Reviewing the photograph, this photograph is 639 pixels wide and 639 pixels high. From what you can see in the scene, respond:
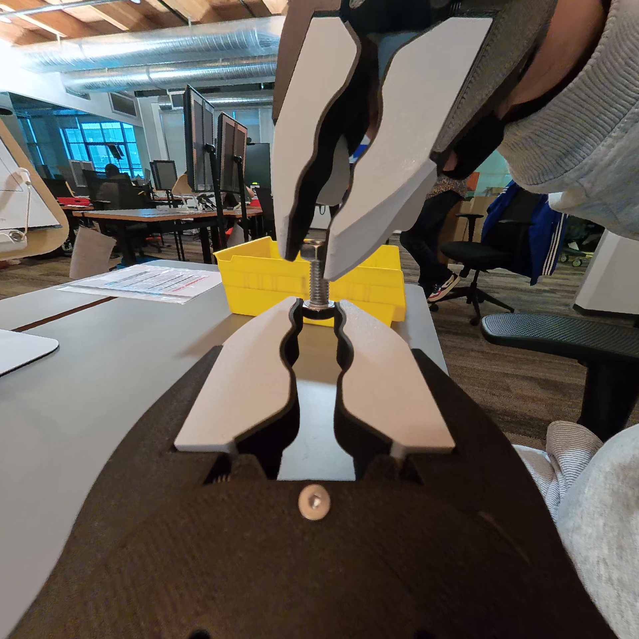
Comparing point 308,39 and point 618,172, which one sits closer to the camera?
point 308,39

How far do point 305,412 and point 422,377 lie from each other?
0.195 metres

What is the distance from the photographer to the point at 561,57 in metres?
0.133

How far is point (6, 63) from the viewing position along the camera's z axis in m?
4.586

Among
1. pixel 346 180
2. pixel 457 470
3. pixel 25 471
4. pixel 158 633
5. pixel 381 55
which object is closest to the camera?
pixel 158 633

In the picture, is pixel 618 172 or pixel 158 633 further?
pixel 618 172

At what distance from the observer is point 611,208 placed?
197 mm

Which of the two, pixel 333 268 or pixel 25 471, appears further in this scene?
pixel 25 471

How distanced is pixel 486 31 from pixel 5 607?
311mm

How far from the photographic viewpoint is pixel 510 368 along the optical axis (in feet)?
5.354

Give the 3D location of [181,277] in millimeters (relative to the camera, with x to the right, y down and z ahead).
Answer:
(-330, -100, 643)

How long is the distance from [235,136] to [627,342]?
5.135 feet

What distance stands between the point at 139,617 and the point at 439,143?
12.8cm

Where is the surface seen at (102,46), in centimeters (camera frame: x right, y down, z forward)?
(-348.7, -437.9, 429.9)

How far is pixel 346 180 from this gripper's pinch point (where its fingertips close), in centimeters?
7.2

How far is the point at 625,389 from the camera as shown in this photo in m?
0.338

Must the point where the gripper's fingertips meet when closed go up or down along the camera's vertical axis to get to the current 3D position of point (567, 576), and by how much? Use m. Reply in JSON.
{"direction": "down", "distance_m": 0.052}

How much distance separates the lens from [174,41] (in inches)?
159.44

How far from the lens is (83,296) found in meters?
0.509

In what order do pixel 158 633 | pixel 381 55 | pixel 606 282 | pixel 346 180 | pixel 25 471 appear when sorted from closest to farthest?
pixel 158 633
pixel 381 55
pixel 346 180
pixel 25 471
pixel 606 282

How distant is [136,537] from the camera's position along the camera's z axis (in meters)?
0.045

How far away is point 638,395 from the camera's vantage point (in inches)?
13.52

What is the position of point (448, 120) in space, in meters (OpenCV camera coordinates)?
(0.041, -0.063, 0.086)

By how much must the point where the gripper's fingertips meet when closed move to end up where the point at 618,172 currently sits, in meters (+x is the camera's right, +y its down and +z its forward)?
(0.193, -0.085, 0.028)

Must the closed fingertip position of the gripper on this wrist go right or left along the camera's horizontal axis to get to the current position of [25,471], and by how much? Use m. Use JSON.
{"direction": "left", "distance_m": 0.213}

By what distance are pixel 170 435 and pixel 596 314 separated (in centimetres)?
338.3

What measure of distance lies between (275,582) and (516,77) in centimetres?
13.9
